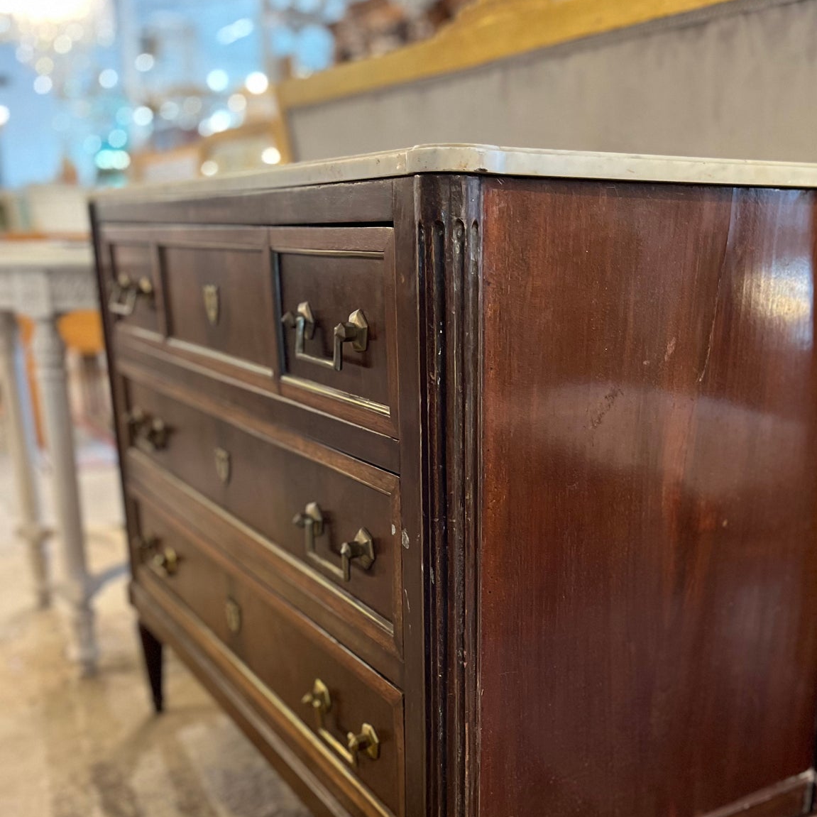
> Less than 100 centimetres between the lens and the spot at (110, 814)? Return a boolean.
false
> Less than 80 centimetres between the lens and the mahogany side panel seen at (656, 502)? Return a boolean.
false
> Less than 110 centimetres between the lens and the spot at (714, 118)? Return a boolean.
false
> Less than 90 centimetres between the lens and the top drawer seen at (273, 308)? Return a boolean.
false
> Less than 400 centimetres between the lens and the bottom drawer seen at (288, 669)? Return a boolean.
true
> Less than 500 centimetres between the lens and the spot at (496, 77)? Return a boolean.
true
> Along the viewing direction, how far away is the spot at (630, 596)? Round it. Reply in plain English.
I'd estimate 147 centimetres.
